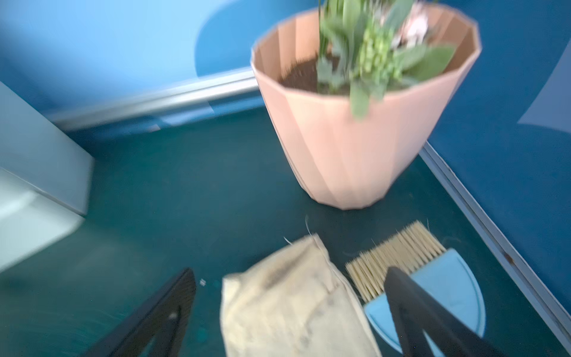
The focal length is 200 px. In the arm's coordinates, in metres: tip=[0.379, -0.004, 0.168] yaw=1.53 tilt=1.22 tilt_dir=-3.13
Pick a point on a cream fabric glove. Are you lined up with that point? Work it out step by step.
Cream fabric glove: at (293, 303)
Spot straight below the gripper: (308, 329)
Error right in the image: about -0.015 m
Error up in the image: about 0.022 m
Image right, in the arm's axes = (cos(yaw), sin(yaw)) = (cos(1.53), sin(1.53)) = (0.041, 0.999)
Image up, in the arm's axes = (-sin(yaw), cos(yaw)) = (-0.999, 0.041)
Move = error right * image right + error up * image up = -0.015 * (0.041, 0.999) + 0.022 * (-0.999, 0.041) = (-0.023, -0.014) m
Goal = tip + move = (0.379, -0.004) + (-0.023, -0.014) = (0.356, -0.018) m
Distance to move = sqrt((-0.023)^2 + (-0.014)^2) = 0.027 m
Lined up (within 0.02 m)? 0.027 >= 0.02, so no
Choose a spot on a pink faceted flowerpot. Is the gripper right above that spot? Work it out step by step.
Pink faceted flowerpot: at (355, 132)
Spot straight below the gripper: (308, 329)
Error right in the image: about 0.055 m
Error up in the image: about 0.102 m
Image right, in the arm's axes = (cos(yaw), sin(yaw)) = (cos(1.53), sin(1.53)) = (0.041, 0.999)
Image up, in the arm's axes = (-sin(yaw), cos(yaw)) = (-0.999, 0.041)
Move = error right * image right + error up * image up = 0.055 * (0.041, 0.999) + 0.102 * (-0.999, 0.041) = (-0.100, 0.059) m
Goal = tip + move = (0.379, -0.004) + (-0.100, 0.059) = (0.279, 0.055) m
Distance to move = sqrt((-0.100)^2 + 0.059^2) = 0.116 m
Lined up (within 0.02 m)? 0.116 >= 0.02, so no
